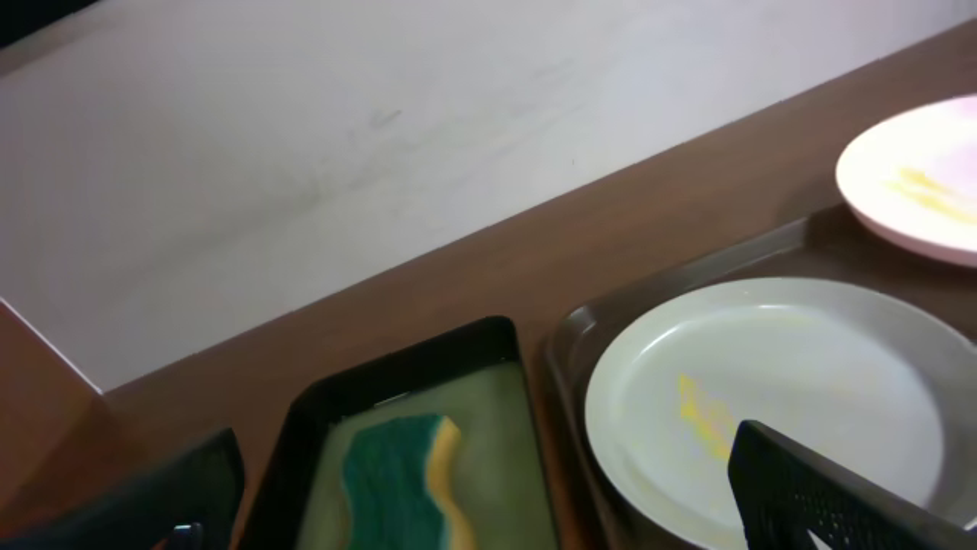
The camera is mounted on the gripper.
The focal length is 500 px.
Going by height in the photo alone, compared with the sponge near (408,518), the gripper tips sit higher.
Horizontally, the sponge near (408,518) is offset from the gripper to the left.
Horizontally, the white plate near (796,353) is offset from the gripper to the right.
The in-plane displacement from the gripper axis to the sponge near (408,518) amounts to 4.3 centimetres left and 15.8 centimetres down.
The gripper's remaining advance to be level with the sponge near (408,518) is 10.7 centimetres.
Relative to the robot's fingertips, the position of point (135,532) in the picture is lower.
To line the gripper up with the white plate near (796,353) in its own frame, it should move 18.1 centimetres right and 9.7 centimetres down.
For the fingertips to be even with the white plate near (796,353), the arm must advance 17.1 centimetres.
